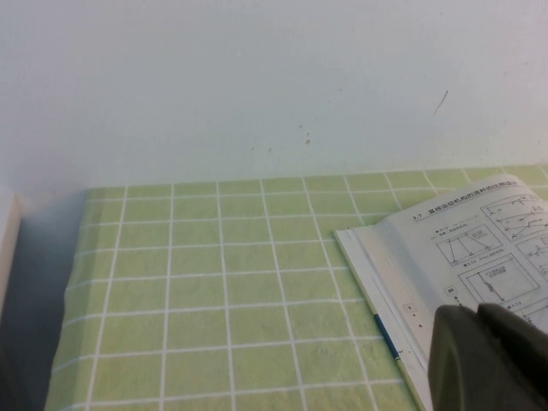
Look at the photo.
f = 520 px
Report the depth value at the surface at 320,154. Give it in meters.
Approx. 0.588 m
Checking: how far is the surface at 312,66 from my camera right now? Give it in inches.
Approx. 20.6 in
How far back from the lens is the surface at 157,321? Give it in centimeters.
Approx. 41.6 cm
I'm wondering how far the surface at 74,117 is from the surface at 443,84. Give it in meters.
Approx. 0.383 m
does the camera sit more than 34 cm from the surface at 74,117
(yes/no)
Yes
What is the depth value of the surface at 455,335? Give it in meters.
Approx. 0.096 m
